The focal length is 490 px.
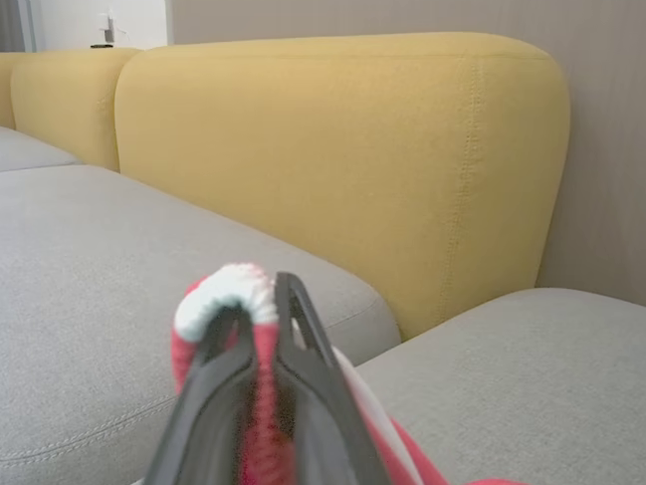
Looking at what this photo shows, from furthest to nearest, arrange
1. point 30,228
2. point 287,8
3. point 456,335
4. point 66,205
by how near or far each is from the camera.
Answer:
point 287,8, point 66,205, point 30,228, point 456,335

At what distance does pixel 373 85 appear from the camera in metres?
0.726

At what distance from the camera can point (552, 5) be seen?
2.687 ft

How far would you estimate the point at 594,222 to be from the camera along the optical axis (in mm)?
843

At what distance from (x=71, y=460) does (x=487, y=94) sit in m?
0.622

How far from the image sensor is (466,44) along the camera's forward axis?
68.3 centimetres

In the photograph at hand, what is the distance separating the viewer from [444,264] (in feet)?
2.307

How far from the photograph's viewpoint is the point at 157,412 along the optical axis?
0.437 m

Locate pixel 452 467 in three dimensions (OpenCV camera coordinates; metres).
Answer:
(0.085, 0.150, 0.329)

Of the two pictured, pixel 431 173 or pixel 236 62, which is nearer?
pixel 431 173

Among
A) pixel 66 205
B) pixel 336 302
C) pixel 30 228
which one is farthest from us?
pixel 66 205

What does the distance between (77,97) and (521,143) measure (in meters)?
1.405

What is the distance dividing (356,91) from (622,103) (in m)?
0.403

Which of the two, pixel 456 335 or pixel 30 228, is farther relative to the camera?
pixel 30 228

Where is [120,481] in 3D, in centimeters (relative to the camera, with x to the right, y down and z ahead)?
(-17.6, 21.0, 39.9)

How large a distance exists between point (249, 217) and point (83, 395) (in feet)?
1.935

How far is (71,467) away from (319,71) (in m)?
0.668

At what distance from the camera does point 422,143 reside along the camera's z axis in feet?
2.213

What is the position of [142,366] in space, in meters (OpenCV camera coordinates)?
(-0.179, 0.124, 0.462)

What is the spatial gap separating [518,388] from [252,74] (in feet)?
2.381

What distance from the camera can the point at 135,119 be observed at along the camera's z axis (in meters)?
1.287

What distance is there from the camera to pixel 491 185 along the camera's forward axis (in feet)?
2.223

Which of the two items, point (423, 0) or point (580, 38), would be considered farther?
point (423, 0)
